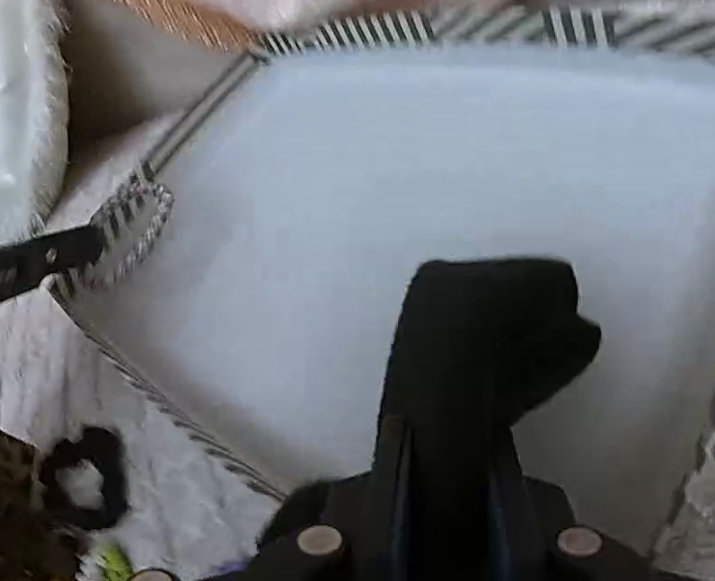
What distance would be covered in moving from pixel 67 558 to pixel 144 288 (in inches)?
6.14

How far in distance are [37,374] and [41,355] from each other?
0.053 ft

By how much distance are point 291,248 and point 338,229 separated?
25mm

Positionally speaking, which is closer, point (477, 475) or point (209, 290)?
point (477, 475)

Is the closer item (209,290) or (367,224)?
(367,224)

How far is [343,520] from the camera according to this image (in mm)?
85

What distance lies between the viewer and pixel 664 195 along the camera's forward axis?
176 millimetres

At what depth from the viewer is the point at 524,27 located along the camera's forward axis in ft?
0.743

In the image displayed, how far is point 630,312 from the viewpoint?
0.521 ft

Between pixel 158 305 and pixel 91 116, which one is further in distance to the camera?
pixel 91 116

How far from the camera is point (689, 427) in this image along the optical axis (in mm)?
130

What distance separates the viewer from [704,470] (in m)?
0.124

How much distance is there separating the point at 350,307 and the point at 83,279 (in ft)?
0.591

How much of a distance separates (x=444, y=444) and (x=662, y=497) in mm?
68

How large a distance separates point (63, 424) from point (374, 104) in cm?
25.6

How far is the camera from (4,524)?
0.230 meters

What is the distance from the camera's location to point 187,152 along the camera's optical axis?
1.138 ft

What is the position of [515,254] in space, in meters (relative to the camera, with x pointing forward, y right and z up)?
(0.194, 0.057, 0.013)

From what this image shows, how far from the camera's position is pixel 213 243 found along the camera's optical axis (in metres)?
0.292

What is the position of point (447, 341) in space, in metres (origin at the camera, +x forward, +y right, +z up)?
(0.132, 0.022, -0.012)

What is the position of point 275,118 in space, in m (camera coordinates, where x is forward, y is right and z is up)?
(0.344, -0.055, 0.111)

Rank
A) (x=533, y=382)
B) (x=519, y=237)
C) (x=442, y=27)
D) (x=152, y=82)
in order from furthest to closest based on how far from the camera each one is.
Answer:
(x=152, y=82) > (x=442, y=27) > (x=519, y=237) > (x=533, y=382)

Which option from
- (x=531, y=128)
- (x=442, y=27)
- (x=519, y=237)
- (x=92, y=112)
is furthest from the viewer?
(x=92, y=112)
